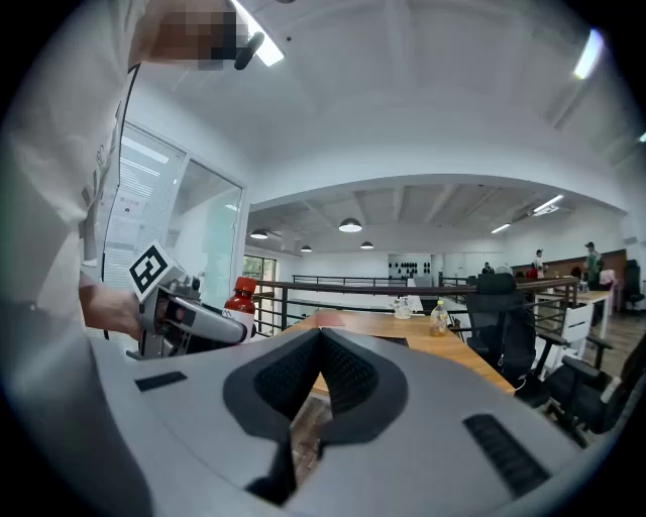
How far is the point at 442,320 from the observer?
697 millimetres

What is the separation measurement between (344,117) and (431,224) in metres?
5.698

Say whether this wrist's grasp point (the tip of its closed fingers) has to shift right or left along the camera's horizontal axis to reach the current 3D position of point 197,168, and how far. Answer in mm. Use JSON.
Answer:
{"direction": "left", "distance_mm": 1604}

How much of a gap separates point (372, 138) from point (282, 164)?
1.407m

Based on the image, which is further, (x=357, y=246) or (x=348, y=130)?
(x=357, y=246)

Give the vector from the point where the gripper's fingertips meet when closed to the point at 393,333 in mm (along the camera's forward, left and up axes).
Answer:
(711, -424, -416)

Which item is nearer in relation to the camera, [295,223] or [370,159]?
[370,159]

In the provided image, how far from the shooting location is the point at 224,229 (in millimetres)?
1978

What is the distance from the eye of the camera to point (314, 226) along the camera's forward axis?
6.259m

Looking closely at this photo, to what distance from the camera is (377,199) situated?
4.652m

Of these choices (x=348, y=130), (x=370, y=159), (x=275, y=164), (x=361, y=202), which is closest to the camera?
(x=370, y=159)

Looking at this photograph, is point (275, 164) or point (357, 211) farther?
point (357, 211)

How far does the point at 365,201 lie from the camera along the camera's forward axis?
4.804 m

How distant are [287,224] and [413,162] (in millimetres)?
5177

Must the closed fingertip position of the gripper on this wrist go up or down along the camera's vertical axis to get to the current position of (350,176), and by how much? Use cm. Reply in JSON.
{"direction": "up", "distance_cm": 99.7}

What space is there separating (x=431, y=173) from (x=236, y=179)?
2481 millimetres

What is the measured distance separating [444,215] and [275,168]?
19.151ft

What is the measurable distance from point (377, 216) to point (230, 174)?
17.355ft

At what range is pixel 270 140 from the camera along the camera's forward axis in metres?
2.339

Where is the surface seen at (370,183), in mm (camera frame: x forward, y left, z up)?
(1616, -538, 842)

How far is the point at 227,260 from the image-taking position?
6.306 ft

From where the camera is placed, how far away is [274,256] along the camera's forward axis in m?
6.524

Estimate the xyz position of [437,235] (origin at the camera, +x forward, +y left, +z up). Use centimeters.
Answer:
(559.9, -483.2, 87.6)

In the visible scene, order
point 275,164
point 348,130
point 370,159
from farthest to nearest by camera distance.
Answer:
1. point 275,164
2. point 348,130
3. point 370,159

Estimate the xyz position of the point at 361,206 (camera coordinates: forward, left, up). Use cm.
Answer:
(512.3, -132.2, 175.1)

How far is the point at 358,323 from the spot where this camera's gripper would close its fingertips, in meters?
1.044

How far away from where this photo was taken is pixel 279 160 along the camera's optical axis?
7.274ft
